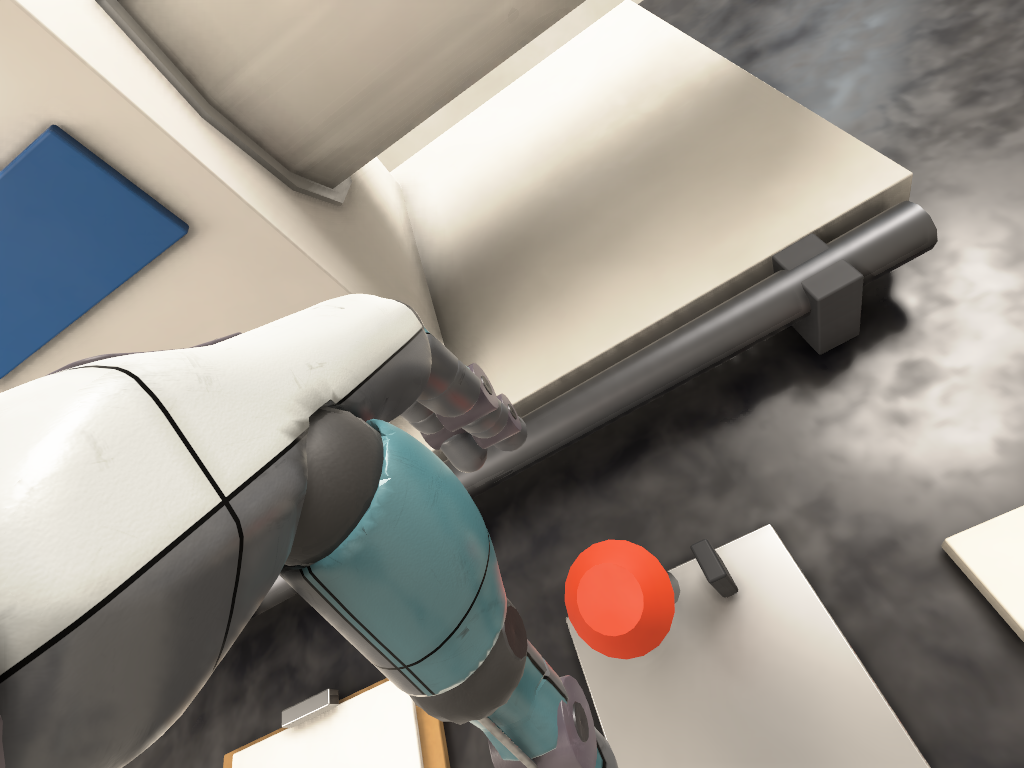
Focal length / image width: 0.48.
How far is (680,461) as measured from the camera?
45.9cm

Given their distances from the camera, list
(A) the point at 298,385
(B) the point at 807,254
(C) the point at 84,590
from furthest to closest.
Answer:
(B) the point at 807,254 → (A) the point at 298,385 → (C) the point at 84,590

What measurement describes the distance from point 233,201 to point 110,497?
1.087 ft

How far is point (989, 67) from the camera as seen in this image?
1.652 feet

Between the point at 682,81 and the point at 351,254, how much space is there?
431mm

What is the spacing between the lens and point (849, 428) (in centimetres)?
40.8

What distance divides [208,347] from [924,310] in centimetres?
51.9

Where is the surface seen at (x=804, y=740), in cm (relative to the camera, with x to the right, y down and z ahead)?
(18.3, 22.2, 32.1)

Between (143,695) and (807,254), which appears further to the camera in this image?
(807,254)

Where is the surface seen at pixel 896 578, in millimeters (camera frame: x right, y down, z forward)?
(261, 132, 350)

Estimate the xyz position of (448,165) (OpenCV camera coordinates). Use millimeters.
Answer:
(-93, -319, 751)

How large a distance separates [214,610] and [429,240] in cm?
65.0

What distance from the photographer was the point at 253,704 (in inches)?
21.65

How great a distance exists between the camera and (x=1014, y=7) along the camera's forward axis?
523mm

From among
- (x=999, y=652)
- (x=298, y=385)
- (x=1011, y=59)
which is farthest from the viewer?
(x=1011, y=59)

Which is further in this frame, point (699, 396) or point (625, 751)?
point (699, 396)

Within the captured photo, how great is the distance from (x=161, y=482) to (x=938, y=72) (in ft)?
2.450

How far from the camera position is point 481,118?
2.534 feet

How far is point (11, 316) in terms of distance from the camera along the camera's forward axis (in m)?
0.342

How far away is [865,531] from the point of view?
1.215 ft

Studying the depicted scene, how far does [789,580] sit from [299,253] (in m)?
0.423

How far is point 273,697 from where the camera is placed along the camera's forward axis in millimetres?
542
